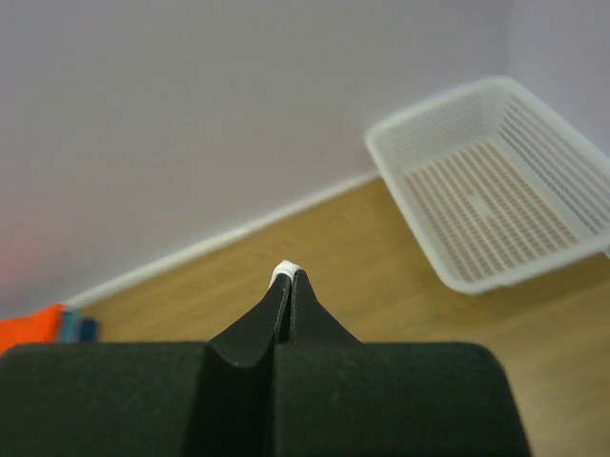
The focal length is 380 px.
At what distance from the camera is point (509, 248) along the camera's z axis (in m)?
0.562

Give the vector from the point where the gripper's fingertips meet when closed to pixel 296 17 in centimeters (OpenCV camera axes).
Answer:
(-0.8, -30.2, 34.4)

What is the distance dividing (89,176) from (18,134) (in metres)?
0.106

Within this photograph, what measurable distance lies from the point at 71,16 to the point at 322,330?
51.6cm

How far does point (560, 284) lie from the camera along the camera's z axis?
51.5cm

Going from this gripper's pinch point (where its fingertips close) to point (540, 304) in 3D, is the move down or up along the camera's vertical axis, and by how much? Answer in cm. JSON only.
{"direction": "down", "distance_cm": 8.1}

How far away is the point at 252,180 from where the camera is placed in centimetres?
68.6

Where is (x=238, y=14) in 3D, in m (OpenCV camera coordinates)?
(-0.088, -0.275, 0.473)

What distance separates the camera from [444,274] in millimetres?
468

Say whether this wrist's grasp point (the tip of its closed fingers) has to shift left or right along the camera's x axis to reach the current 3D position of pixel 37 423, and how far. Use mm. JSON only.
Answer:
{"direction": "left", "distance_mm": 16}

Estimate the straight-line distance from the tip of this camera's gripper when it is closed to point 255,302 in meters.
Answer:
0.526

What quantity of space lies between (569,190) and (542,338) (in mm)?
227

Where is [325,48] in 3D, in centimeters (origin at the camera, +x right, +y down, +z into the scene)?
(2.6, -26.2, 53.3)

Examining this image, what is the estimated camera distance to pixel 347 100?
1.993 feet

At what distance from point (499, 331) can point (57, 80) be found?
67.5cm

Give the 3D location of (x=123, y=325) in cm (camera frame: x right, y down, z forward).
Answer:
(-36.0, 18.5, 72.6)

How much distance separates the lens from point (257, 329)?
0.289 ft

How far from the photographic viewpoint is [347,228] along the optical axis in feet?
2.245

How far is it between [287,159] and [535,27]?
1.385 ft

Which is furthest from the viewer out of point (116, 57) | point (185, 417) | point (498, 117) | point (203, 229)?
point (203, 229)

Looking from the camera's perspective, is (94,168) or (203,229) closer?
(94,168)

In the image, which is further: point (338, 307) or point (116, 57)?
point (338, 307)

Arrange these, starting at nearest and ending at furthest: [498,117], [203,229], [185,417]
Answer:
[185,417]
[498,117]
[203,229]

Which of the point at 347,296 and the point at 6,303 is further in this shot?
the point at 6,303

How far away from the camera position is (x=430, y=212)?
64.1 centimetres

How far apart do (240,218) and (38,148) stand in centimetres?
34.9

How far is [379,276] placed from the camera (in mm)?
610
